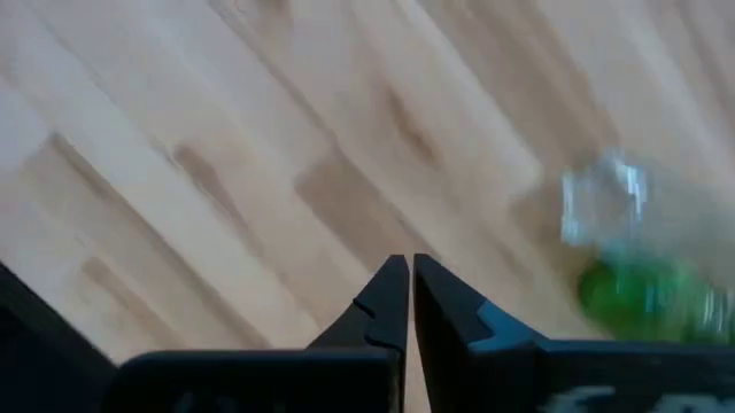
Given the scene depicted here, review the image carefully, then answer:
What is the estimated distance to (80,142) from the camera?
0.23 m

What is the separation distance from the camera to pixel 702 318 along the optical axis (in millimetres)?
259

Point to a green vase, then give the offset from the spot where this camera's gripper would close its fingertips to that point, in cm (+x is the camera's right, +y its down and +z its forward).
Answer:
[643,295], offset (16.9, 4.1, 13.8)

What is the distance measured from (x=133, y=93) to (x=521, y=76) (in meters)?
0.24

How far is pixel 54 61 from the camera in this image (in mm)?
225

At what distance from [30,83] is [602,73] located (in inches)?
13.91

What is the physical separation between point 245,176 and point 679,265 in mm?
301

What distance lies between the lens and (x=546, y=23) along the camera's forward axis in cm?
22.4

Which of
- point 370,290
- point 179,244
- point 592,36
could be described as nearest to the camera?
point 370,290

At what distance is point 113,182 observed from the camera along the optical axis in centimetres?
24.1

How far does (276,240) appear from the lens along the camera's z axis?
251mm

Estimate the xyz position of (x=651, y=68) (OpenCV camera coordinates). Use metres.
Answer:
(0.172, -0.086, 0.230)

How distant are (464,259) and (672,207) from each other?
0.470 feet

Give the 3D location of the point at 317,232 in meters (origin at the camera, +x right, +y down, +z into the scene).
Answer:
(-0.038, 0.017, 0.250)

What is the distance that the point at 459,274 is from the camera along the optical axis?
0.844 ft

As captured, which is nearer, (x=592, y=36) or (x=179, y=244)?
(x=592, y=36)

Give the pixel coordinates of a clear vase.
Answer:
[603,197]

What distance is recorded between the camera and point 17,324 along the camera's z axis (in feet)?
0.86

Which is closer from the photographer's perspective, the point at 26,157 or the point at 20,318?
the point at 26,157
